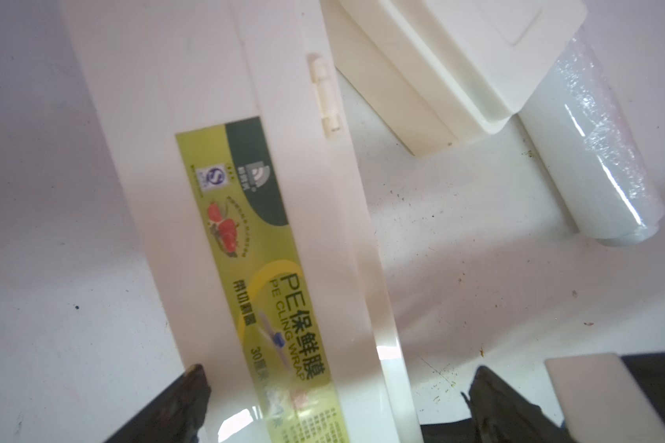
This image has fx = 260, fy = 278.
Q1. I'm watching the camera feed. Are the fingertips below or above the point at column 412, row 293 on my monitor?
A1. In the shot, the fingertips are below the point at column 412, row 293.

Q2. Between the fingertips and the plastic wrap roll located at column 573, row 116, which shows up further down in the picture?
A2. The fingertips are further down in the picture.

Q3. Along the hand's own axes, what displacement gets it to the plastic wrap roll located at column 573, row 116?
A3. It needs 0.177 m to the right, 0.071 m up and 0.147 m forward.

